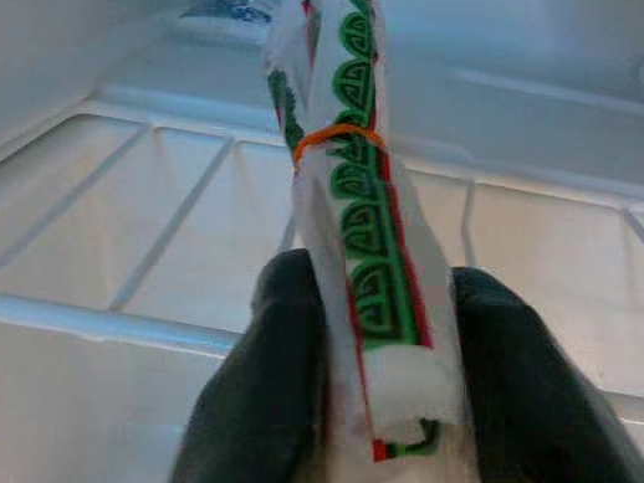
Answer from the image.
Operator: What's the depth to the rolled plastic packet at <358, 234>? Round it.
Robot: roughly 7 cm
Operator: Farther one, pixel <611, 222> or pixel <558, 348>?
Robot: pixel <611, 222>
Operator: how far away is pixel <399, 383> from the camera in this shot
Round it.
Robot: roughly 6 cm
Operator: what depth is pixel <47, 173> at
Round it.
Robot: roughly 15 cm
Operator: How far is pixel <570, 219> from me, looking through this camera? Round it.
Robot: roughly 17 cm
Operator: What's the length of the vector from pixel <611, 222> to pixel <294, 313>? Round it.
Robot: roughly 14 cm
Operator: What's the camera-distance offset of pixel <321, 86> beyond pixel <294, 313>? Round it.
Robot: roughly 4 cm
